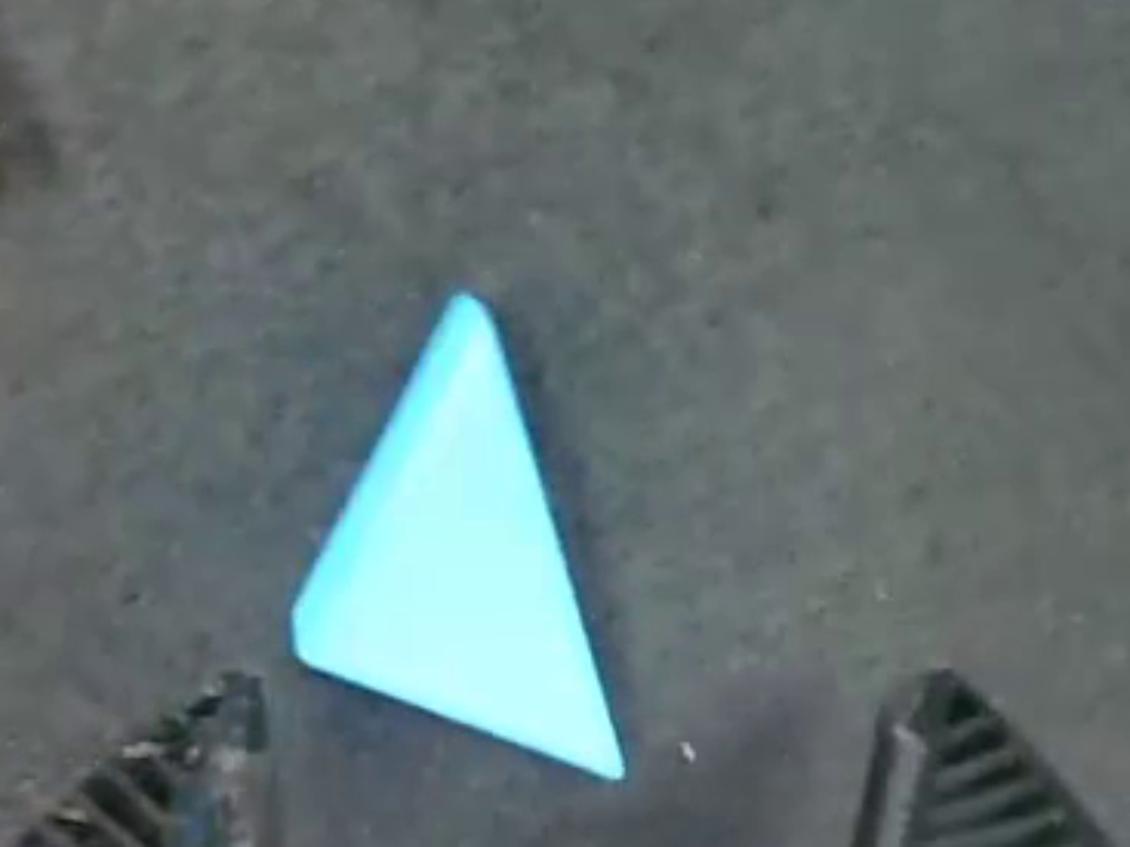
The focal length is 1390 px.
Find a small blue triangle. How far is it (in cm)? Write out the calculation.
Pixel: (438, 605)
Opposite edges: (293, 609), (556, 531)
Size in pixels = √((556 - 293)² + (609 - 531)²) = 274 px
Physical size ≈ 2.6 cm
Depth = focal length · physical size / size in pixels = 1390 · 2.6 / 274 = 13.2 cm
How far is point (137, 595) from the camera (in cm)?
13.3
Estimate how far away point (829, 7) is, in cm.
11.6
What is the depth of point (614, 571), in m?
0.14
